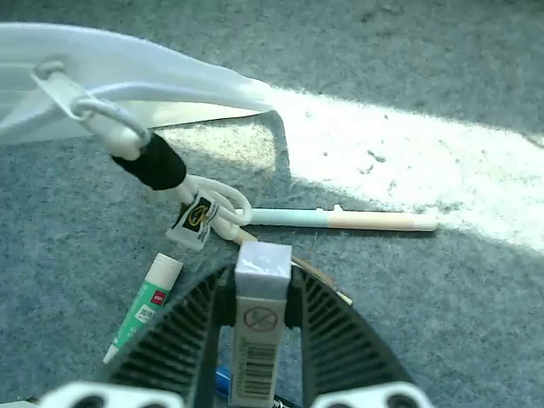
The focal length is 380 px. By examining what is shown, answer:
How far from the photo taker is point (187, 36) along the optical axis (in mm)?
361

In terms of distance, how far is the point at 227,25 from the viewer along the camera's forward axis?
0.357 m

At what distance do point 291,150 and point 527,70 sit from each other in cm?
18.6

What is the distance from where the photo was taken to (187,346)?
0.292 feet

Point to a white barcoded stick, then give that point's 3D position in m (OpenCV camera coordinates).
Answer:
[256, 336], at (-0.008, 0.042, 0.124)

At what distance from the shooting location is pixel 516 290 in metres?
0.235

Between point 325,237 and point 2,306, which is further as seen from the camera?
point 2,306

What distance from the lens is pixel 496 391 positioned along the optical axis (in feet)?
0.720

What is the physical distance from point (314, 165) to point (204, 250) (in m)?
0.104

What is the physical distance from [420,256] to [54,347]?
26.7 cm

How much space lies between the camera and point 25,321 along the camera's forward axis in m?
0.291

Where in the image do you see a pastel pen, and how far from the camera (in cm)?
(340, 219), 26.2 cm

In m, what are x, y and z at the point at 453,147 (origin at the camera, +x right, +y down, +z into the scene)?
(0.123, -0.041, 0.276)

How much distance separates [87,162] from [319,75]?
211mm

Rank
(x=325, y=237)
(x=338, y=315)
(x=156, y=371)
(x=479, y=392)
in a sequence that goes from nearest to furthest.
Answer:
1. (x=156, y=371)
2. (x=338, y=315)
3. (x=479, y=392)
4. (x=325, y=237)

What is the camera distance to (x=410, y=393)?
0.243 feet

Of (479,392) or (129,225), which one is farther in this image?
(129,225)

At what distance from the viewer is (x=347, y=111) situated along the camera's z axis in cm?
30.3

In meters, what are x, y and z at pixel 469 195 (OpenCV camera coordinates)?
(0.128, -0.006, 0.262)
